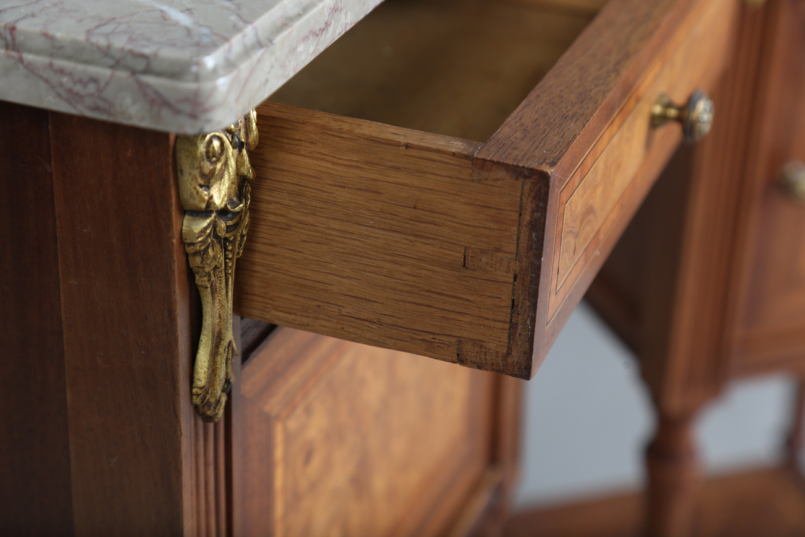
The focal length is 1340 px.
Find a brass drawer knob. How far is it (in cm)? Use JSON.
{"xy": [685, 114], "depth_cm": 70.1}
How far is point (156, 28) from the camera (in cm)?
52.9
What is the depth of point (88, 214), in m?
0.563
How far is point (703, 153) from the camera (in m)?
1.003
